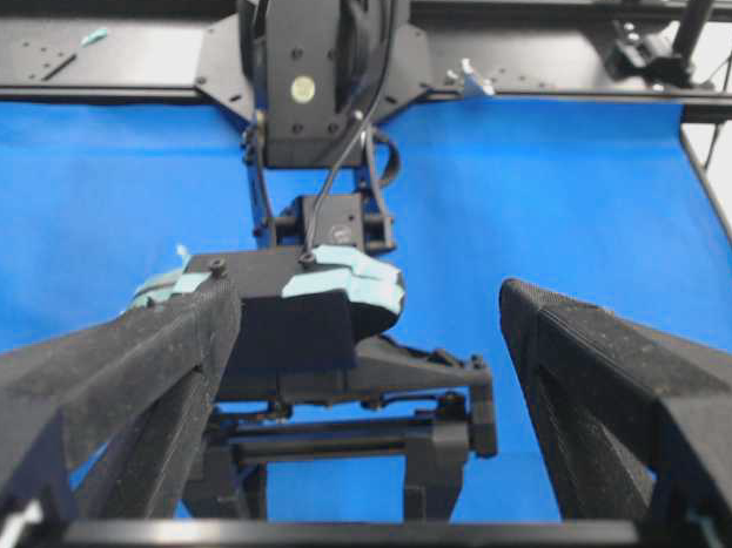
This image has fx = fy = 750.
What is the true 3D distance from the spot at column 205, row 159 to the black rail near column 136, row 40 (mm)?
About 193 millimeters.

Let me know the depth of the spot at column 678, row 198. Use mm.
Looks like 582 millimeters.

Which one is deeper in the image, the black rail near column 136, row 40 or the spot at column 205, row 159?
I think the black rail near column 136, row 40.

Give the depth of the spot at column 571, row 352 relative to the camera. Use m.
It's 0.121 meters away.

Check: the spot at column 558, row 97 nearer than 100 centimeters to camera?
yes

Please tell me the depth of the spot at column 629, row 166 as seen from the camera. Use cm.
Its depth is about 60.5 centimeters.

